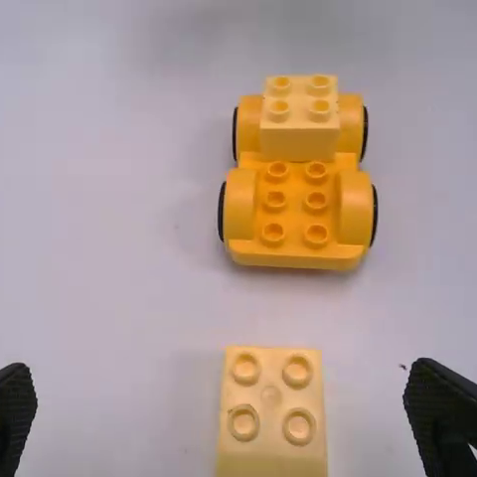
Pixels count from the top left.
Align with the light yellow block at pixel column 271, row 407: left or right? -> Right for the light yellow block at pixel column 271, row 407.
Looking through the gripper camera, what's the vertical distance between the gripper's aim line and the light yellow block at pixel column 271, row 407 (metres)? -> Looks like 0.023 meters down.
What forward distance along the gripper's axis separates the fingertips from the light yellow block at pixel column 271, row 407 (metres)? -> 0.012 meters forward.
